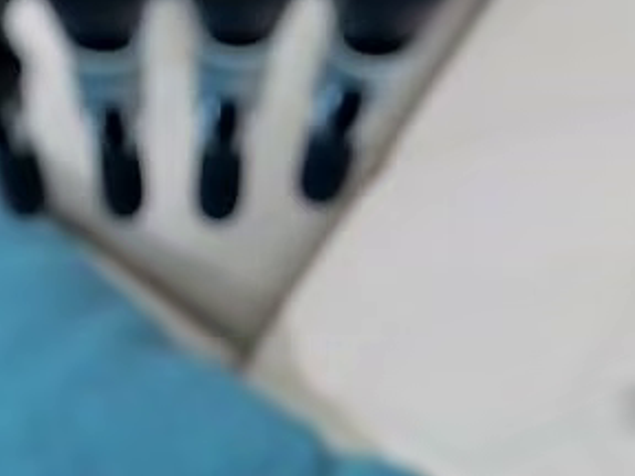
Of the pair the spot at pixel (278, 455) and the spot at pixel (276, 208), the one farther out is the spot at pixel (276, 208).
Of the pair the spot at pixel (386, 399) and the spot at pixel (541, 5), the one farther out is the spot at pixel (541, 5).
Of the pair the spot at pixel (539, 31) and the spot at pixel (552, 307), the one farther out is the spot at pixel (539, 31).
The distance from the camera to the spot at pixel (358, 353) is 41.1 cm.
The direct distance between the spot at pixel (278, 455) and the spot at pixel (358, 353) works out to 11.2 cm.
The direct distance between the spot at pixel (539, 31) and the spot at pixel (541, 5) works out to 3.2 cm.
